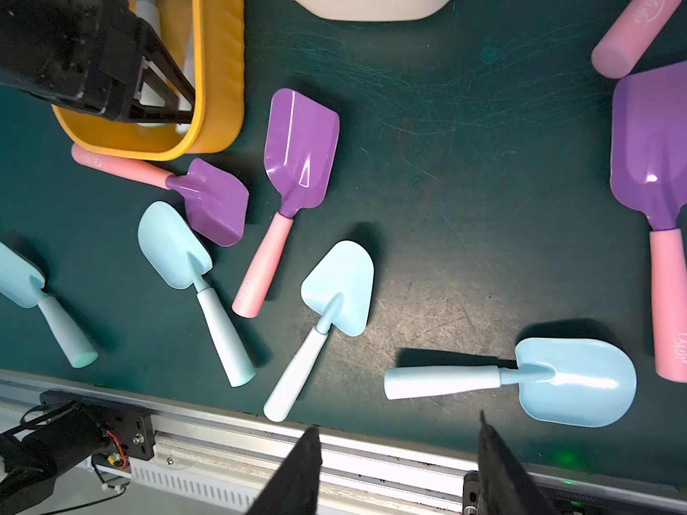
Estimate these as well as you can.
<question>How far must the jaws travel forward to reach the level of the brushed metal rail @ (381, 463)?</question>
<answer>6.2 in</answer>
<question>Check the distance from my fingertips to the light blue shovel @ (553, 380).</question>
<answer>8.8 in</answer>
<question>Hey, is the purple shovel @ (667, 163) within 7 in of your fingertips right now? Reply YES or NO.</question>
<answer>NO</answer>
<question>Tell me whether the brushed metal rail @ (381, 463) sits left of the fingers. Reply YES or NO.</question>
<answer>YES</answer>
<question>How much up-down offset separates the brushed metal rail @ (381, 463) from the TCP's approach line in the tool frame?</question>
<answer>Down: 9.3 in</answer>
